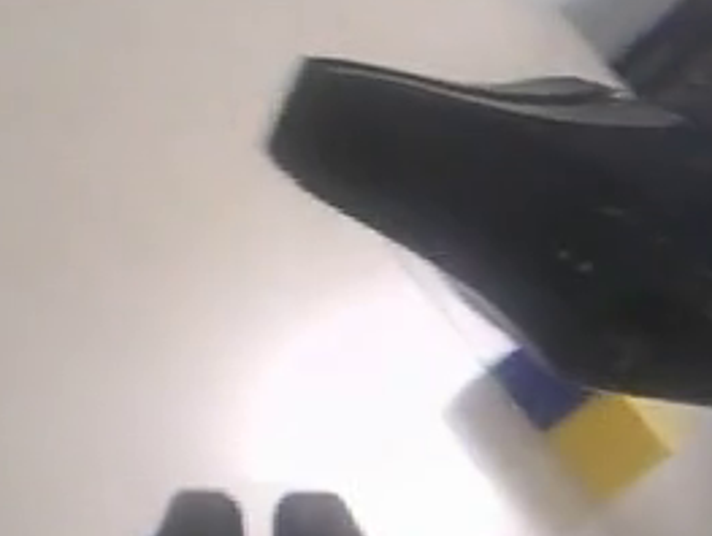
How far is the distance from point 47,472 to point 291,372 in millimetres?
209

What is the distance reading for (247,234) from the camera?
0.77 metres

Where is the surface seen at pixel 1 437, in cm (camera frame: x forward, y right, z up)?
(49.5, -13.4, -6.4)

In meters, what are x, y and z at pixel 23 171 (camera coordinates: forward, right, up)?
(0.638, -0.161, 0.047)

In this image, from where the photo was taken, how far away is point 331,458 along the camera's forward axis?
661 mm

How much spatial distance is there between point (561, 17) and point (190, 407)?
1.47m

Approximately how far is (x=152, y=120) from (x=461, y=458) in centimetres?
26.7

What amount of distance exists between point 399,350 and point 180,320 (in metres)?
0.20

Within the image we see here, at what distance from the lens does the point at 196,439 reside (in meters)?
0.59

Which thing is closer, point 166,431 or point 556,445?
point 166,431

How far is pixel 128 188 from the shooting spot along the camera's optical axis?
0.70m

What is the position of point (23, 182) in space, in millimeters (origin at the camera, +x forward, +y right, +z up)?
(630, -159, 41)

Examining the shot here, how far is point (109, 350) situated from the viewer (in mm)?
585

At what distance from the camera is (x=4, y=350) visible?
0.53 metres

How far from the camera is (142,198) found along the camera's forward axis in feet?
2.31

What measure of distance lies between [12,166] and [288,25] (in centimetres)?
48.1

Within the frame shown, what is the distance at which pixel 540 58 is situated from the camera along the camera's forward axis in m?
1.70

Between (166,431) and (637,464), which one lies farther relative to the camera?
(637,464)

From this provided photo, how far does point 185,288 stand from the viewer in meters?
0.67

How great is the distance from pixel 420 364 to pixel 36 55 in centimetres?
29.2

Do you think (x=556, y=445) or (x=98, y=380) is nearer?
(x=98, y=380)
